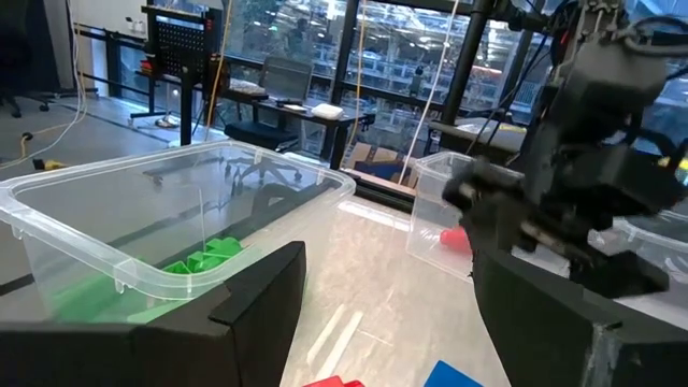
I need to know which is nearer the camera, pixel column 183, row 240 or pixel column 355, row 40.
=> Pixel column 183, row 240
I need to know which is nearer the camera, pixel column 215, row 83 or pixel column 116, row 30.
=> Pixel column 215, row 83
How far back from the lens is pixel column 252, row 74? (in feet)
=> 11 feet
